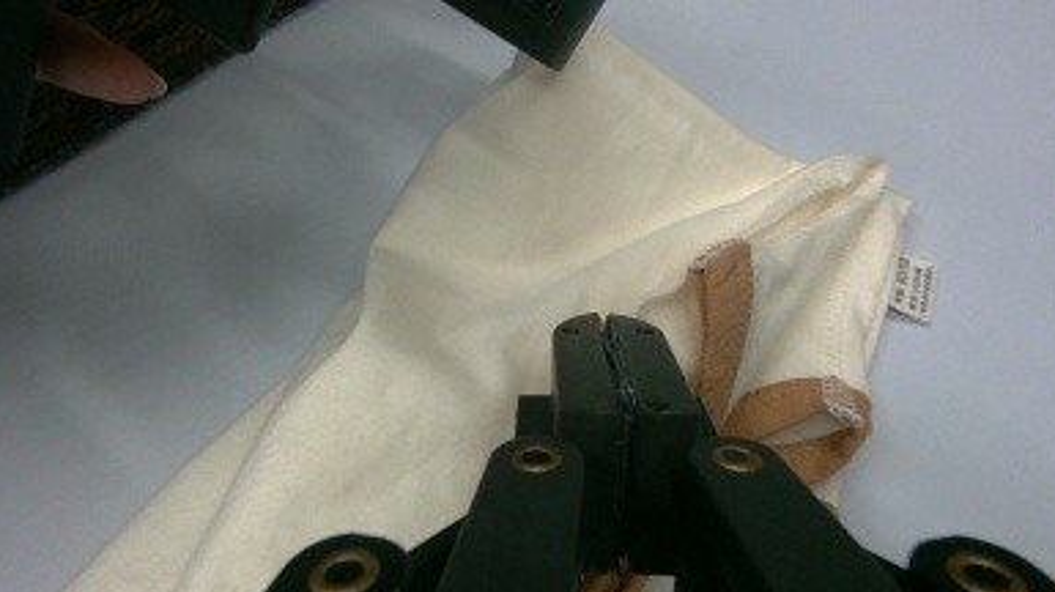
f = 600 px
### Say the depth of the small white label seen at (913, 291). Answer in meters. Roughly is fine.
0.16 m

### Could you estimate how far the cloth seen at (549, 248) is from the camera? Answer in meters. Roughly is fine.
0.16 m

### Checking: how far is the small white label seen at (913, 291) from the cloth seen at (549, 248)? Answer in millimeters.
98 mm

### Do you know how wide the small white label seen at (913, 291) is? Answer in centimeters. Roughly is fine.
1 cm

